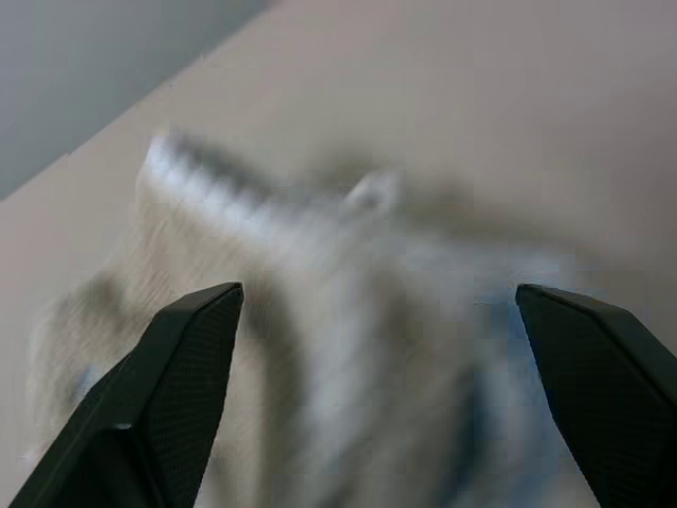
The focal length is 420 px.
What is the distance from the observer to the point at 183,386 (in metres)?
0.07

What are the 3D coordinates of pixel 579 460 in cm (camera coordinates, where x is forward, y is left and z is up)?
(7.8, -4.6, -3.9)

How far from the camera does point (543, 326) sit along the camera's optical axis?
3.54 inches

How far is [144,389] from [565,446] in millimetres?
83

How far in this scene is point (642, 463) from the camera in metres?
0.06

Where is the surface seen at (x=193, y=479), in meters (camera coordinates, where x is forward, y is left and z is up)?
(0.072, 0.024, -0.039)

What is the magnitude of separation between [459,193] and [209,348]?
104mm

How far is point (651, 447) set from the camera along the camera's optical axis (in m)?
0.06

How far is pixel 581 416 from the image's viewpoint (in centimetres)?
7.6

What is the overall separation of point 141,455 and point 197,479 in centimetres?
2.0

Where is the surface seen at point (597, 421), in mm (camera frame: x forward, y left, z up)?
(72, -46, -29)

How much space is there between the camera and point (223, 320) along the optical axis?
0.287 ft

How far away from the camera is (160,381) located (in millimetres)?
61

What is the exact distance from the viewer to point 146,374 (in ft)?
0.20

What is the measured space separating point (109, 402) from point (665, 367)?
0.272ft

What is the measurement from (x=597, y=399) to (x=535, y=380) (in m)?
0.02

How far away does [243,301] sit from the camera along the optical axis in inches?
4.05
